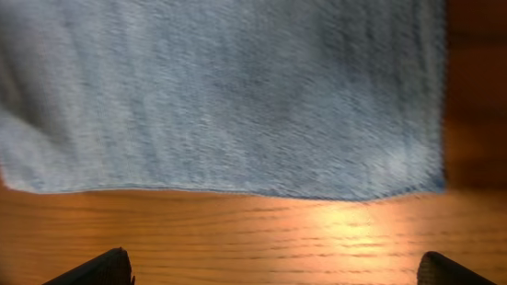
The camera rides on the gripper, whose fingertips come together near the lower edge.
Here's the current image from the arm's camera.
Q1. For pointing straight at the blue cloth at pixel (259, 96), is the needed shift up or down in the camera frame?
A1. up

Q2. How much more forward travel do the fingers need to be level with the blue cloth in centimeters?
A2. 6.2 cm

